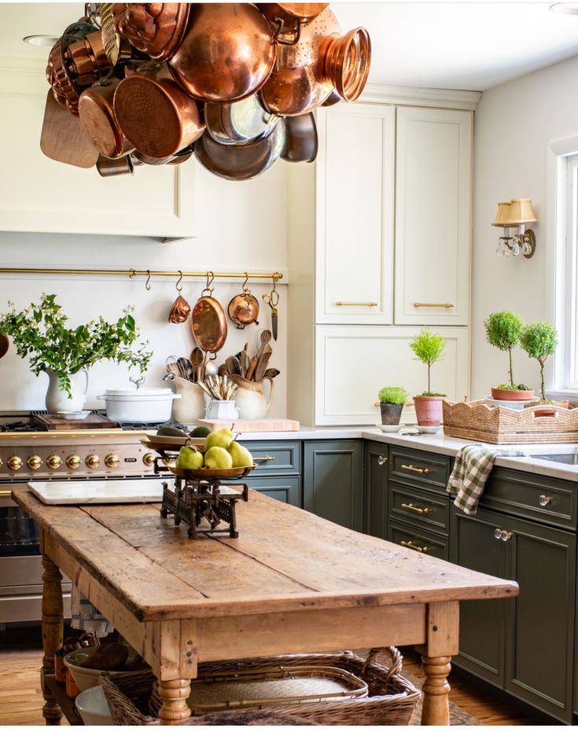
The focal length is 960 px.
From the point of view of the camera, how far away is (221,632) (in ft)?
5.98

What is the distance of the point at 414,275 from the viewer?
4816mm

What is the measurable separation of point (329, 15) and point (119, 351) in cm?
282

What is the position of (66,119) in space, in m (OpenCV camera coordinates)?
(-0.65, -0.72, 2.79)

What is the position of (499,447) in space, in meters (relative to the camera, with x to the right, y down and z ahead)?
(0.83, 0.32, 3.78)

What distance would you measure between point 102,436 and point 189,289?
42.0 inches

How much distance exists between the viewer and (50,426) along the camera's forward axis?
421 centimetres

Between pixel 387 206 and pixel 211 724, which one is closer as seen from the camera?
pixel 211 724

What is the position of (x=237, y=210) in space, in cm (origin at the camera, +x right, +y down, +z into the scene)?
(-27, -82, 505)

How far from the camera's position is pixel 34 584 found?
4148 mm

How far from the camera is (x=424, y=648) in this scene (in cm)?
201

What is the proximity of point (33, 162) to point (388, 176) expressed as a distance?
1.71m

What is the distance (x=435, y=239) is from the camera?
4.85m

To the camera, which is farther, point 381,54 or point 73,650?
point 381,54

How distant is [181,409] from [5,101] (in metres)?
1.66

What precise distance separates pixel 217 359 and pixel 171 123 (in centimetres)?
286

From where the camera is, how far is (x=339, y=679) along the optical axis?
8.35ft

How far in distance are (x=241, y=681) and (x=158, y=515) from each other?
0.50 meters

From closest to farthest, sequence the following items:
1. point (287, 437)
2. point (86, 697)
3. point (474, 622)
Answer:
point (86, 697)
point (474, 622)
point (287, 437)

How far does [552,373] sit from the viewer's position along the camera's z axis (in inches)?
168

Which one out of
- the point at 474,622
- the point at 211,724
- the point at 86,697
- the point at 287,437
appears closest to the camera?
the point at 211,724

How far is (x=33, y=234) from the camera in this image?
4.68 metres

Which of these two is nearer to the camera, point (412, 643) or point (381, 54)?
point (412, 643)
